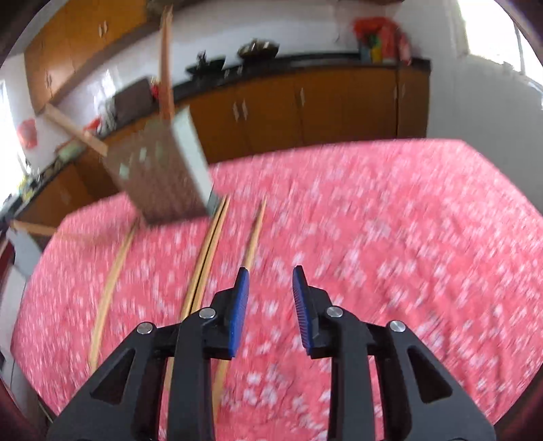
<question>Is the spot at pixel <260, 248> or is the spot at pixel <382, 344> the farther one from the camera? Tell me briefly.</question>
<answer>My answer is the spot at pixel <260, 248>.</answer>
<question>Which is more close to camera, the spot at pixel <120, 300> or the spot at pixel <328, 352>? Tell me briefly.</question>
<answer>the spot at pixel <328, 352></answer>
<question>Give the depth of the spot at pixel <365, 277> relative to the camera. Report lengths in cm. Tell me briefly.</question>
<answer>17.5 centimetres from the camera.</answer>
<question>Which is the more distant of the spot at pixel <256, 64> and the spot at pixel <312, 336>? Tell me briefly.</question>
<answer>It would be the spot at pixel <256, 64>.</answer>
